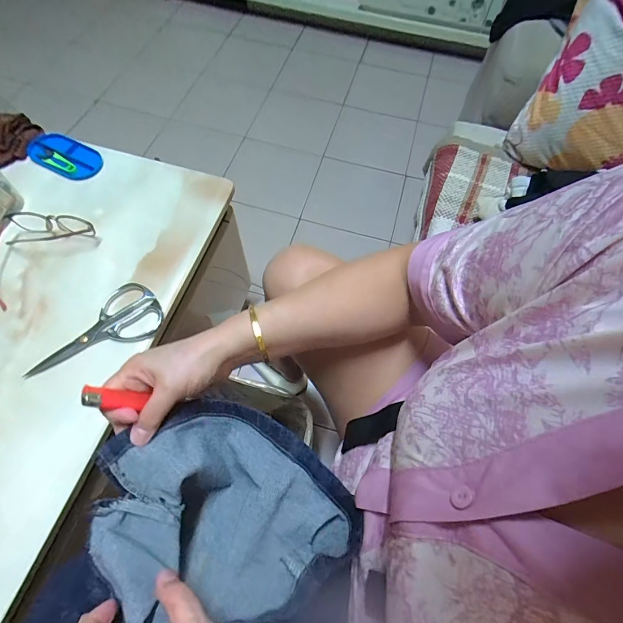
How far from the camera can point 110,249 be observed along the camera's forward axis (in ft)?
1.843

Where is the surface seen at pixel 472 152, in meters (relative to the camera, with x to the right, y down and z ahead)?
(0.347, -0.342, 0.771)

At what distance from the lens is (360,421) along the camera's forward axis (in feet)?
1.408

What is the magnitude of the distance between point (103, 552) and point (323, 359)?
0.925 feet

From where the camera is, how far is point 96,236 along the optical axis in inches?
22.37

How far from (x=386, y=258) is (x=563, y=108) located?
0.541 meters

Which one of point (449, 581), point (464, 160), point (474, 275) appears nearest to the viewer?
point (449, 581)

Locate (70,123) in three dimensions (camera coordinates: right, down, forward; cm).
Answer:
(-95.8, -74.7, 142.6)

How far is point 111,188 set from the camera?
61.8cm

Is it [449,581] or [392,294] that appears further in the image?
[392,294]

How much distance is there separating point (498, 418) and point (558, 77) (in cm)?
72.5

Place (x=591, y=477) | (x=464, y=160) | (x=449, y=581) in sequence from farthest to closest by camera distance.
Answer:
(x=464, y=160) > (x=449, y=581) > (x=591, y=477)

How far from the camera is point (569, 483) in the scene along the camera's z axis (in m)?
0.192

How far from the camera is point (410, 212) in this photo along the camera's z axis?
1.444m

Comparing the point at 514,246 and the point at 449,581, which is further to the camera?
the point at 514,246

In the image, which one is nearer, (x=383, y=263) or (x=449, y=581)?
(x=449, y=581)

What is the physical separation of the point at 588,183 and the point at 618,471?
0.585 feet

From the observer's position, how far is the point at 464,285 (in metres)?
0.311

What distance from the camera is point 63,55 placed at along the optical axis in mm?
1261

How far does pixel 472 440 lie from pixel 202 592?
0.900ft

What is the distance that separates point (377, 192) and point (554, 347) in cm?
123.8

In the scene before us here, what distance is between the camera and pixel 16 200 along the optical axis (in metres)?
0.590

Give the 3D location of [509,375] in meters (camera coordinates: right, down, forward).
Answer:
(0.136, 0.044, 0.247)
